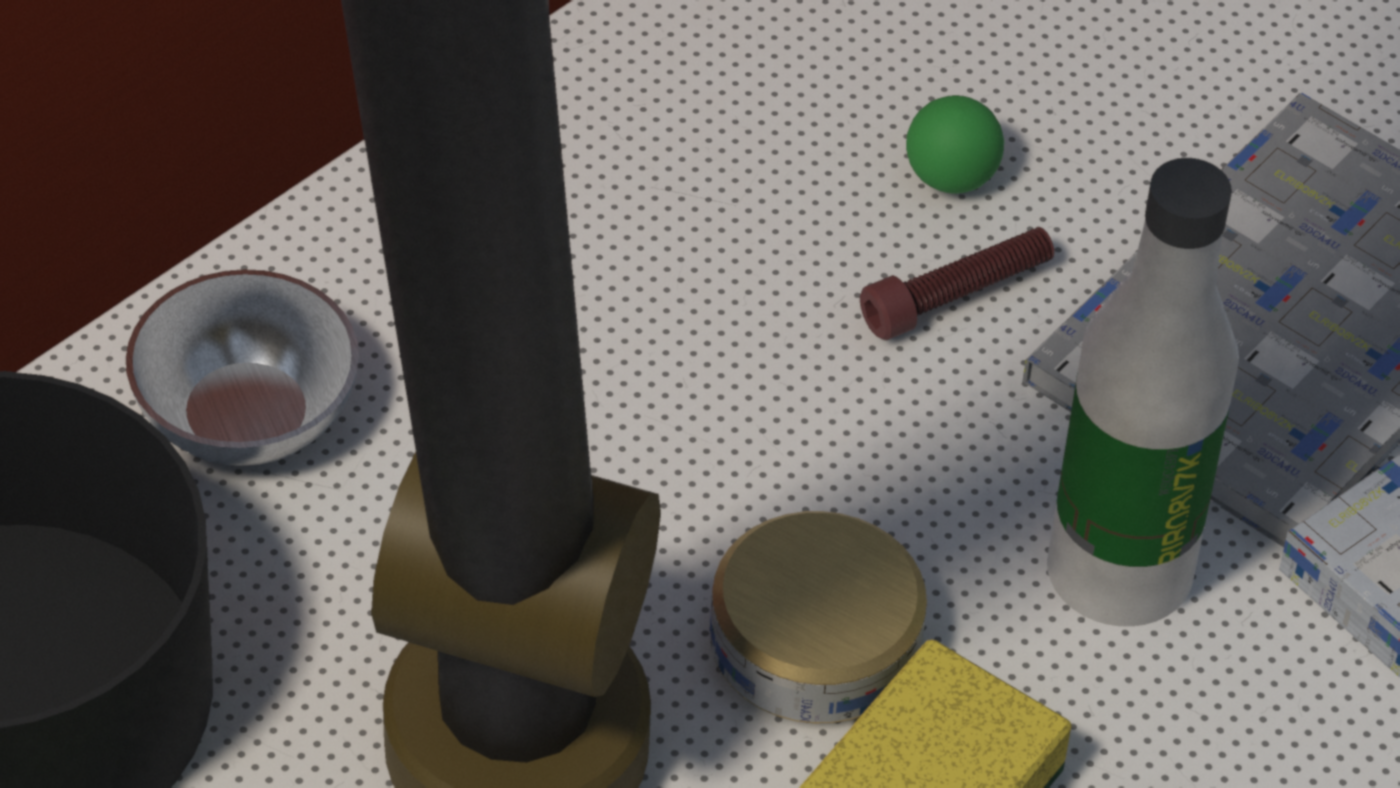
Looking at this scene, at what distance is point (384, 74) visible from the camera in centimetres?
124.8

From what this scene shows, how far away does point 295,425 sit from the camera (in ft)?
5.77

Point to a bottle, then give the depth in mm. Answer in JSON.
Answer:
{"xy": [1149, 413], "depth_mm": 1610}

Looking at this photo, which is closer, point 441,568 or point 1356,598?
point 441,568

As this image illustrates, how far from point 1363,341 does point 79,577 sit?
545 millimetres

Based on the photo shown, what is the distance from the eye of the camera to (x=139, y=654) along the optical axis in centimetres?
168.4

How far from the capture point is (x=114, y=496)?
169.2 centimetres

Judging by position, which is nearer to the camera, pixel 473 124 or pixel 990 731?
pixel 473 124

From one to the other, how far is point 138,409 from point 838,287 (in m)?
0.30

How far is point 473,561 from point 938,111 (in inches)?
16.32

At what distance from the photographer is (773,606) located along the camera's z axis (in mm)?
1671

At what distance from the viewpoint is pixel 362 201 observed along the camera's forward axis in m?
1.84

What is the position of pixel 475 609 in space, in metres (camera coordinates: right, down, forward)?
(-0.081, 0.078, 1.539)

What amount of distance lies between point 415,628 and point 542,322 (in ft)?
0.70

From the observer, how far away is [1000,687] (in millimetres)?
1654

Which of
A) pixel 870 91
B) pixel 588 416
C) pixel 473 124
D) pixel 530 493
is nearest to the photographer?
pixel 473 124

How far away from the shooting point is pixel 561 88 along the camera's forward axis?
1.89 meters

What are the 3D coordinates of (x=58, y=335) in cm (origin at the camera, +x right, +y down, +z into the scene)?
(-33.5, -3.1, 221.7)

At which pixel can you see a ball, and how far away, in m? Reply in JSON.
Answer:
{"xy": [955, 144], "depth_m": 1.828}
